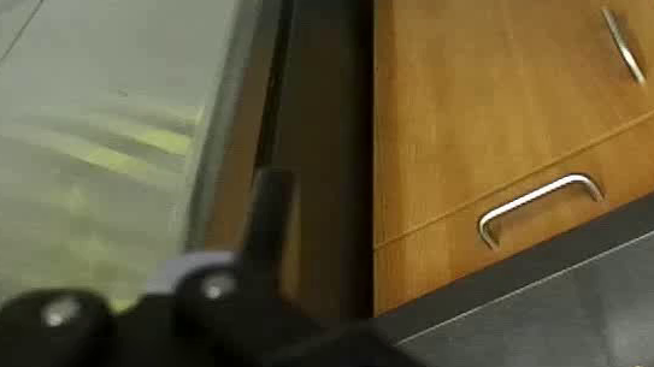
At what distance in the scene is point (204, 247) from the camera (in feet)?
2.077

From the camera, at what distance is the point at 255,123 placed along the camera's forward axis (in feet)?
2.589

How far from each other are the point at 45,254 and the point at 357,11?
68.9 cm

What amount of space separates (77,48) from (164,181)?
1.534 feet

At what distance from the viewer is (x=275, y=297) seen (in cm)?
11.5

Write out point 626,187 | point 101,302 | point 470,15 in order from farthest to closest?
point 470,15
point 626,187
point 101,302

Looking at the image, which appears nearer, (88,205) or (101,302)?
(101,302)

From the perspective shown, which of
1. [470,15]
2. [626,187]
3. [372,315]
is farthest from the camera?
[470,15]

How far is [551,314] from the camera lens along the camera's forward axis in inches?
25.98

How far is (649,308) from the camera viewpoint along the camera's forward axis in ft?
2.137

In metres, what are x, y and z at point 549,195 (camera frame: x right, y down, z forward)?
(0.190, 0.010, 0.744)

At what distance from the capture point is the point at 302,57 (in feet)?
3.202

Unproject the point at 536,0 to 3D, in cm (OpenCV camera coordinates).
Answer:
(24.5, -21.4, 100.6)

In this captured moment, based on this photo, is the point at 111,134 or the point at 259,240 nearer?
the point at 259,240

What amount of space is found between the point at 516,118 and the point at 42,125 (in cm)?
49.5

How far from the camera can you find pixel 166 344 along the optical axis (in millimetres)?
115

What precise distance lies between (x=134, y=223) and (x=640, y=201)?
373mm

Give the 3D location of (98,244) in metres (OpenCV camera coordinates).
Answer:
(-0.171, 0.045, 0.680)

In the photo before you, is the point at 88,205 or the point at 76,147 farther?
the point at 76,147

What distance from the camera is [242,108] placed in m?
0.779

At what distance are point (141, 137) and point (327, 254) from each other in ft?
0.629

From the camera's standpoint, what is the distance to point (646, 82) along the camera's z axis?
775 millimetres

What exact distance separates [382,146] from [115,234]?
1.275ft
